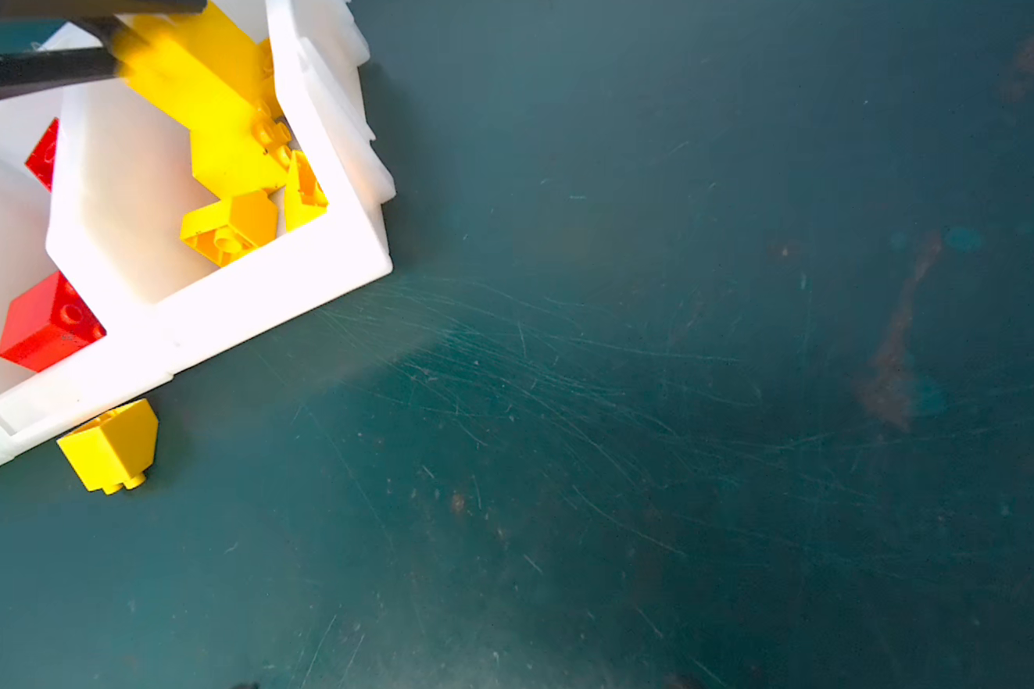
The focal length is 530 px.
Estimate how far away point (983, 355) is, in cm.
14.4
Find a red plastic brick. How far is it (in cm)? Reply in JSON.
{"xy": [49, 318], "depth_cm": 24.3}
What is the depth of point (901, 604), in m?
0.14
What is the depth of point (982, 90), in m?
0.16
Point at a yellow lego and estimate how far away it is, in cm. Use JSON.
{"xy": [112, 448], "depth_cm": 25.4}
